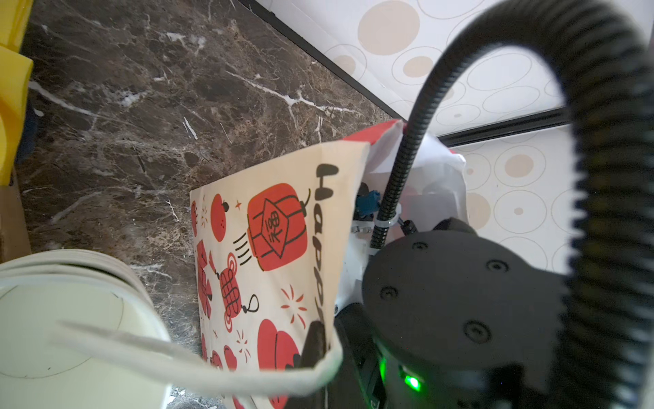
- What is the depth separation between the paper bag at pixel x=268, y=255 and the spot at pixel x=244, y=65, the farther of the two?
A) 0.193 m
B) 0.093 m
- A
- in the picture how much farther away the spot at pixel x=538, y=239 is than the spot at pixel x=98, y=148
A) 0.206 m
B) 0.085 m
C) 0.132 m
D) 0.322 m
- D
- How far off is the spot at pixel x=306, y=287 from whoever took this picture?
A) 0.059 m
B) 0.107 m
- B
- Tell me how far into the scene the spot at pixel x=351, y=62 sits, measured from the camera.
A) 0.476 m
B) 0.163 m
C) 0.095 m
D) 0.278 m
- A
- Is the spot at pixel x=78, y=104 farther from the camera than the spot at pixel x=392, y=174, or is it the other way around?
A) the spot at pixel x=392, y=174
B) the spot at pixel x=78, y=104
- B
